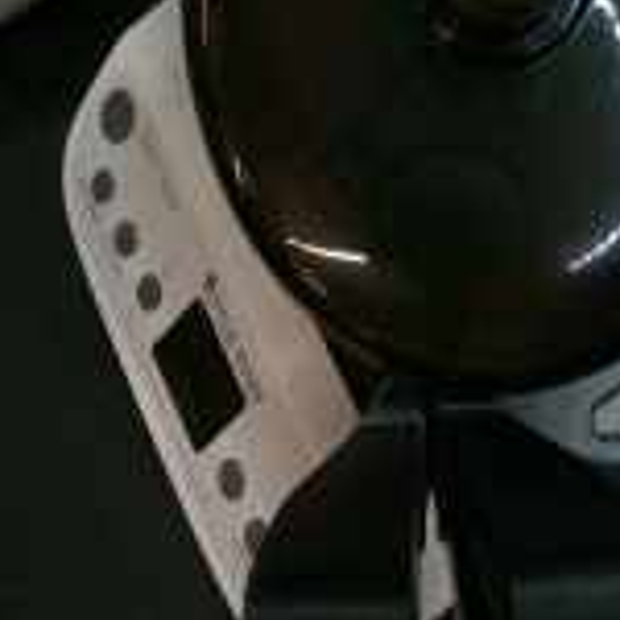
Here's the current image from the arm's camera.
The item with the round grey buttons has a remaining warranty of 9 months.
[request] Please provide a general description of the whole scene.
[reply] A white cooking appliance with grey round buttons and a dark display sits on a dark surface. A glossy, dark lid with a knob on top is positioned over it. The black fingers of a gripper extend into view from the bottom, and the lighting is dim.
[request] The surface at 105,353 is how far from the surface at 204,241, in inches?
[reply] Best guess: 2.2 in.
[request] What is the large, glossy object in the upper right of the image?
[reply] A dark, rounded lid with a knob
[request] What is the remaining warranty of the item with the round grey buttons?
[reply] The remaining warranty is 9 months.
[request] How far would I have to move to get from the surface at 192,138 to the stove seen at 175,324 in a straight line, in inches?
[reply] The distance is about 1.5 in.
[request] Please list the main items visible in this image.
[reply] White cooking appliance, dark lid, black gripper fingers
[request] Determine whether the surface at 192,138 is positioned at a distance of less than 10 in from the camera.
[reply] Yes
[request] Is the surface at 390,605 nearer the camera than the stove seen at 175,324 is?
[reply] Yes
